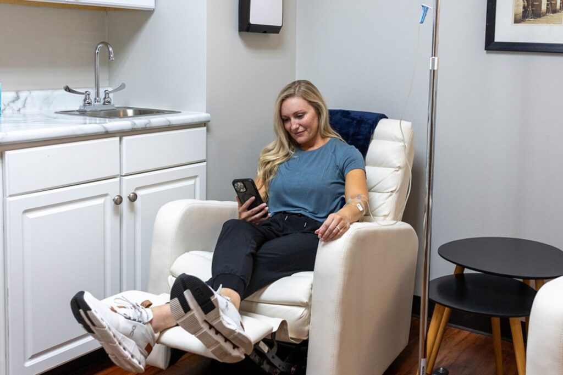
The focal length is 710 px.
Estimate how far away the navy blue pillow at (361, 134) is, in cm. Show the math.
Opposite edges: (329, 118), (387, 118)
Real span ≈ 23.9 cm
Span in the image = 387 - 329 = 58 px
Depth = focal length · real span / span in the image = 710 · 23.9 / 58 = 292.6 cm
